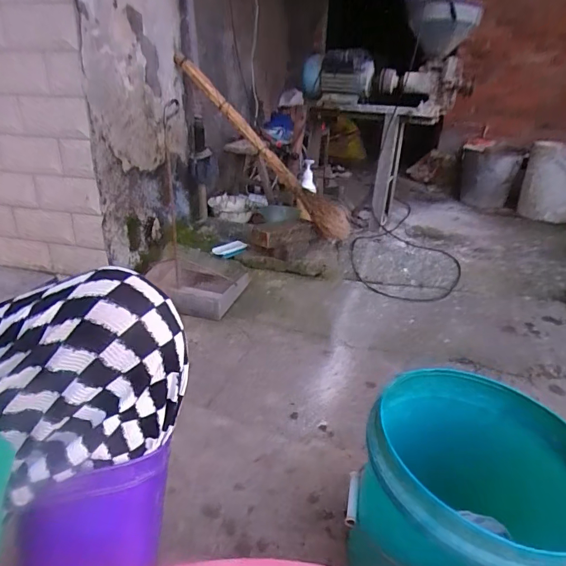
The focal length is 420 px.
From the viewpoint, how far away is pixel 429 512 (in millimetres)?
414

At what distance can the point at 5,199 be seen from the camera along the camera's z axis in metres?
1.229

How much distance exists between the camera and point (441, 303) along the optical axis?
53.43 inches

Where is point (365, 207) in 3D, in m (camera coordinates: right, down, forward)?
(0.397, -0.366, 2.046)

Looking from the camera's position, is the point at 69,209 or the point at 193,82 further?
the point at 193,82

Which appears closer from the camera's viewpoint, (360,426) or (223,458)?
(223,458)

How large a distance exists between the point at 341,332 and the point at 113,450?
0.889m

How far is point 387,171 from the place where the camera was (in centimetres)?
166.7

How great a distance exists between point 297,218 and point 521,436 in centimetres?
119.9

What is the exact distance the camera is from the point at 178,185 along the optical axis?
158.1 centimetres

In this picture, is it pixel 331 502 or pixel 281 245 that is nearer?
pixel 331 502

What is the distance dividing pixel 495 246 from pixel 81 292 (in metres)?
1.713

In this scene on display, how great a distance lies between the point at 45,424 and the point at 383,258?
1.336 meters

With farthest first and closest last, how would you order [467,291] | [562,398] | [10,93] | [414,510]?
[467,291]
[10,93]
[562,398]
[414,510]

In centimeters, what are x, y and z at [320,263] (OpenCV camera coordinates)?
(12.9, -6.7, 146.3)

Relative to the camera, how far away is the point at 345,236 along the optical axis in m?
1.539

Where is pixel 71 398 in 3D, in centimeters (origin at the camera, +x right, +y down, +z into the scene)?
(-15.9, 8.7, 31.7)

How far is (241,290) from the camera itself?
4.177 feet

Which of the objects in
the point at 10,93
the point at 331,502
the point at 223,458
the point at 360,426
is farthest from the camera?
the point at 10,93

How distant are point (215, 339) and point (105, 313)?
0.795 meters

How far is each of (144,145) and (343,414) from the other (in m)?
0.999

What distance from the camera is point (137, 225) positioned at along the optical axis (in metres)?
1.337

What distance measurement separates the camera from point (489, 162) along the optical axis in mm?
2218
